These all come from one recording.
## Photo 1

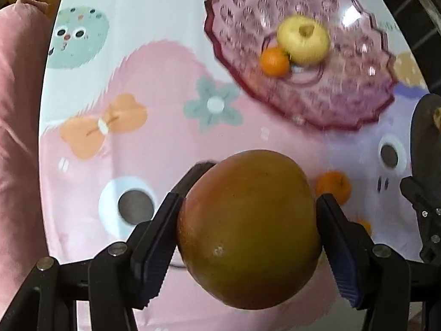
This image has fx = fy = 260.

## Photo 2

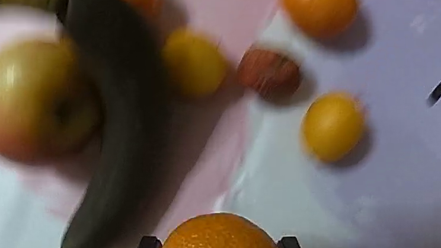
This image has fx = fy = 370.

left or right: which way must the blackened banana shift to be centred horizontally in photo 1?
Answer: Left
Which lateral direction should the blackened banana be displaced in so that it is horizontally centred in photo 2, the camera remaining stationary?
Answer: Right
